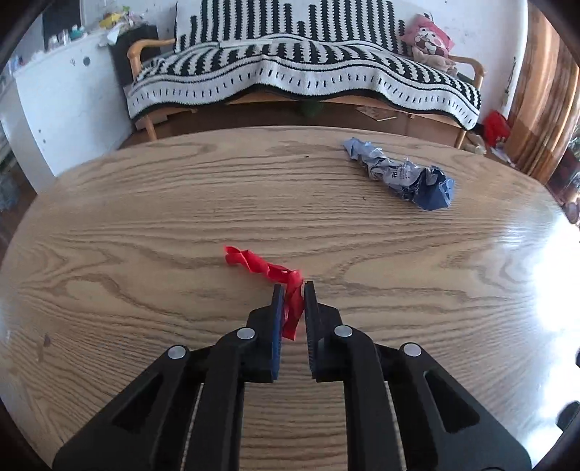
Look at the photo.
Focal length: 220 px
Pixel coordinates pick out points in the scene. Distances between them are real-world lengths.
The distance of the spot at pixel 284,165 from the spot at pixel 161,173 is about 13.3 centimetres.
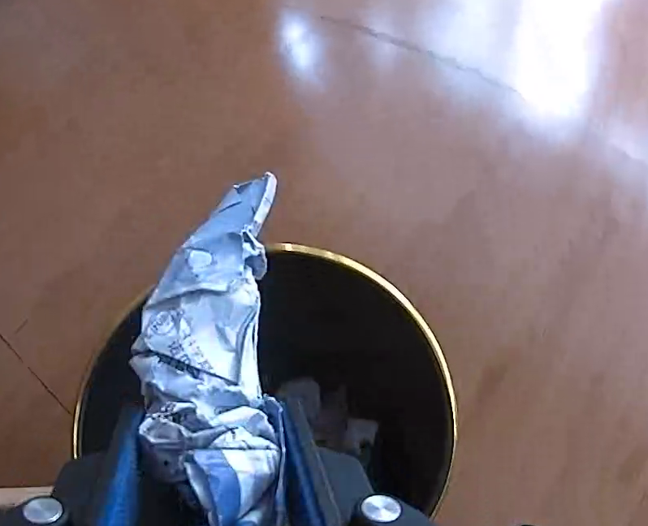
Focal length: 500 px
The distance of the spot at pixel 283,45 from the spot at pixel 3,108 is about 59.6 centimetres.
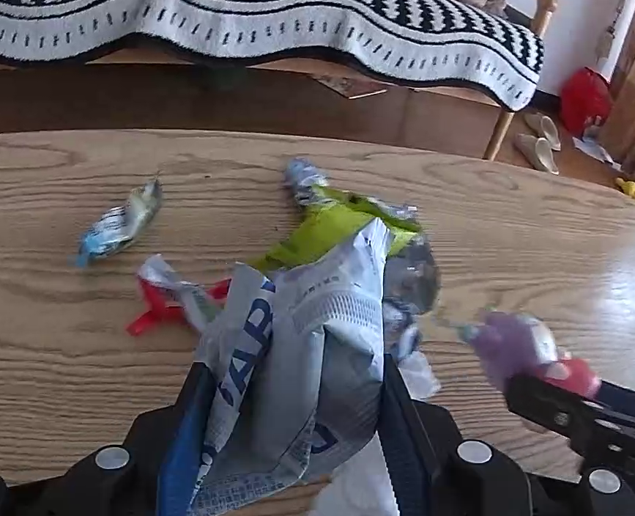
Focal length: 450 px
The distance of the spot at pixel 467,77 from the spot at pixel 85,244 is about 107.6 centimetres.
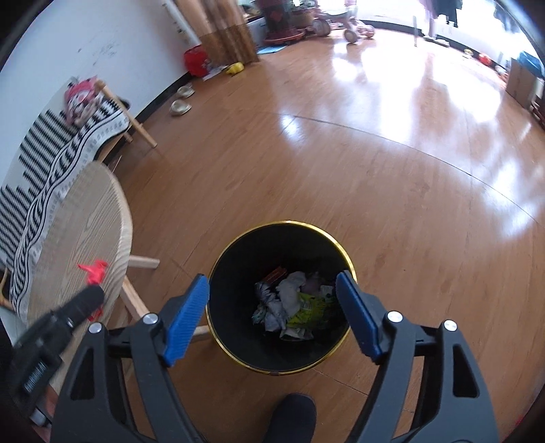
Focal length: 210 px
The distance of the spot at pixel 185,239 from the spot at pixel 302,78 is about 112.4 centimetres.
